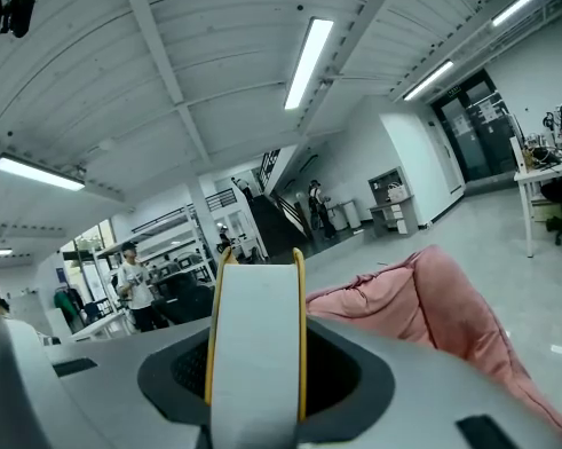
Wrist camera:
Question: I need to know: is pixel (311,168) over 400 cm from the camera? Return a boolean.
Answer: True

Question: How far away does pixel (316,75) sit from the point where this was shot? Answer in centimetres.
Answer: 192 cm.

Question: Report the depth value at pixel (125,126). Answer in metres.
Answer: 1.40 m.

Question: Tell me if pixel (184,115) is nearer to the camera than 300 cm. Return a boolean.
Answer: True

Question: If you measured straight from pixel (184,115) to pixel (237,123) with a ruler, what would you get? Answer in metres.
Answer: 1.01 m.

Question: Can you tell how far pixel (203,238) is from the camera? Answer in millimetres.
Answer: 2864 mm.

